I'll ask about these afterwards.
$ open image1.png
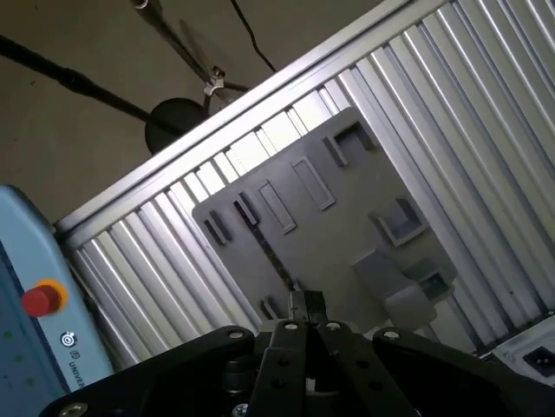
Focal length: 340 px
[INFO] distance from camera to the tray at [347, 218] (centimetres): 36
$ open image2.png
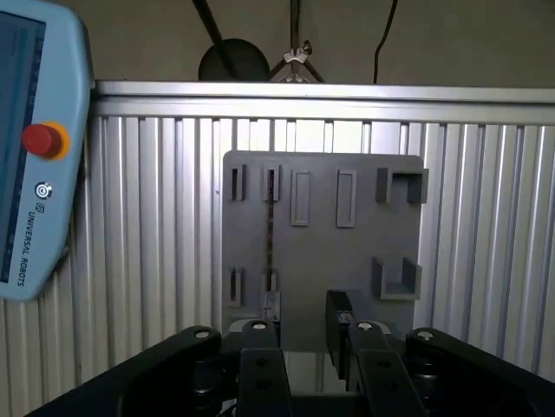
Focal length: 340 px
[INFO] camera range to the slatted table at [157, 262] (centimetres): 38
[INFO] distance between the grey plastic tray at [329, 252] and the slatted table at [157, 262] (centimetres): 19
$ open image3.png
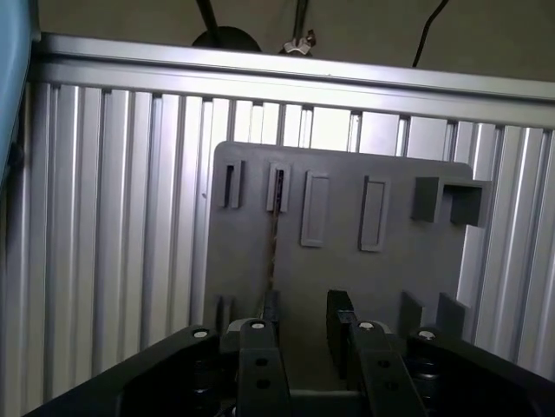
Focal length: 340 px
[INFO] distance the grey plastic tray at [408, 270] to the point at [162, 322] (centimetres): 21
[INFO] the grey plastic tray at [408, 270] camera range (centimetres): 28
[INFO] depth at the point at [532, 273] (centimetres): 29
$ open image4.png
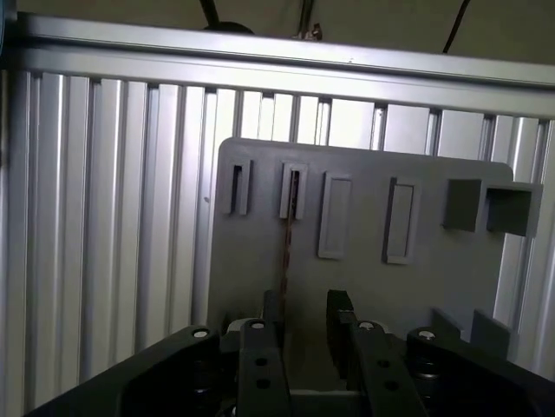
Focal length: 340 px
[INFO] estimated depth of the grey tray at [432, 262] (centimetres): 24
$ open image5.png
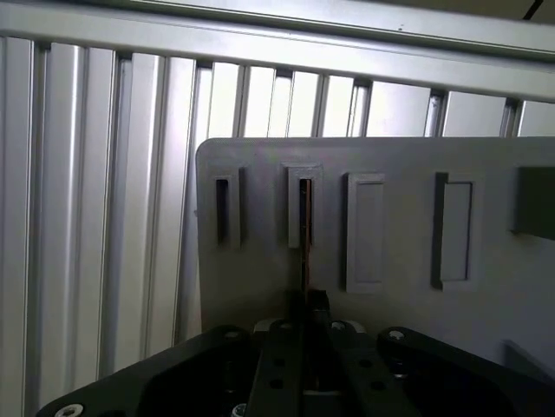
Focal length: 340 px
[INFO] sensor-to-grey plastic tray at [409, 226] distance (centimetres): 17
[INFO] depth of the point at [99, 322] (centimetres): 18
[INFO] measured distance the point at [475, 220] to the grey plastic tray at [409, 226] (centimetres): 3
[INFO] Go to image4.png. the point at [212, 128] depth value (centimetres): 24
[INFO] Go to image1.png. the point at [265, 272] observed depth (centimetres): 37
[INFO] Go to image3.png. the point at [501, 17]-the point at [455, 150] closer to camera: point at [455, 150]
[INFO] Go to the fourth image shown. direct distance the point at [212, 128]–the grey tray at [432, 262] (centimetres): 18
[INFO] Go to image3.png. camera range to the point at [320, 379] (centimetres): 29
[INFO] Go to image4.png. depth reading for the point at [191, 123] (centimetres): 24
